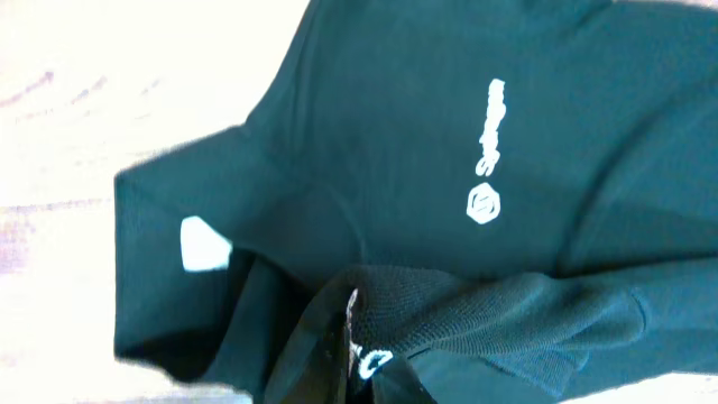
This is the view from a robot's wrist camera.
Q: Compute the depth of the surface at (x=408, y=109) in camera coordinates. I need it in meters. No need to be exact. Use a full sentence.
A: From where the picture was taken, the surface at (x=408, y=109) is about 0.23 m away.
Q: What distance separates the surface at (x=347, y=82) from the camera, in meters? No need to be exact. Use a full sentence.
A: The surface at (x=347, y=82) has a depth from the camera of 0.22 m.
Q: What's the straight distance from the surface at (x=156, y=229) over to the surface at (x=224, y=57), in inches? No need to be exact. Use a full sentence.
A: Going straight from the surface at (x=156, y=229) to the surface at (x=224, y=57) covers 4 in.
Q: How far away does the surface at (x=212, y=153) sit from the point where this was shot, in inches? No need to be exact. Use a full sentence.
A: Measured from the camera, the surface at (x=212, y=153) is 8 in away.
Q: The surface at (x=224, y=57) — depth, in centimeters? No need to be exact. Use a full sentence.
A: From where the picture was taken, the surface at (x=224, y=57) is about 23 cm away.
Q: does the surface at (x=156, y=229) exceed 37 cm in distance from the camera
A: no
